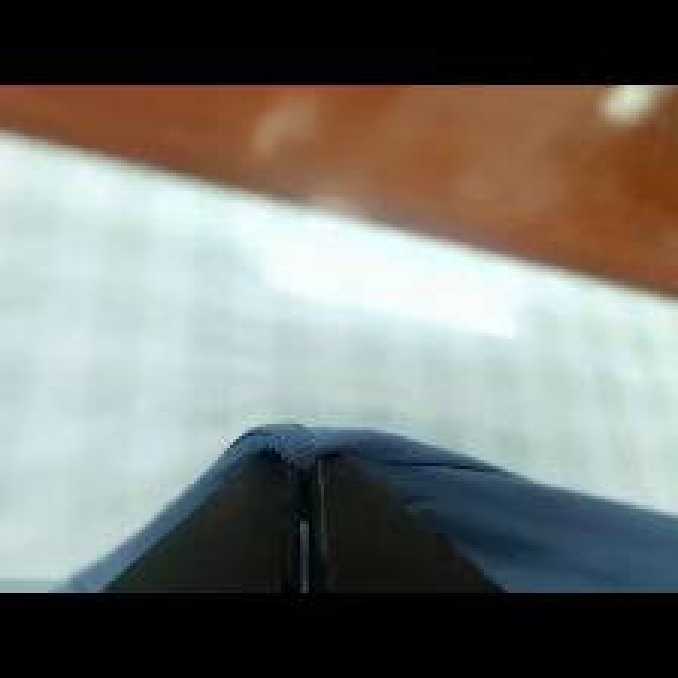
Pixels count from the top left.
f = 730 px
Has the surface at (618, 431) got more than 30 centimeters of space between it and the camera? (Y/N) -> Y
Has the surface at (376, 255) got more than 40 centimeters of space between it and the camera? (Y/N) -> Y
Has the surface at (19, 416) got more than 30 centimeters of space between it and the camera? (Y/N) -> Y
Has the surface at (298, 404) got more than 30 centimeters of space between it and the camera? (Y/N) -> Y
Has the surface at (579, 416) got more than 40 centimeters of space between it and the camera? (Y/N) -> Y
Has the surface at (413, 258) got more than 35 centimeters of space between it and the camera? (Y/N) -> Y
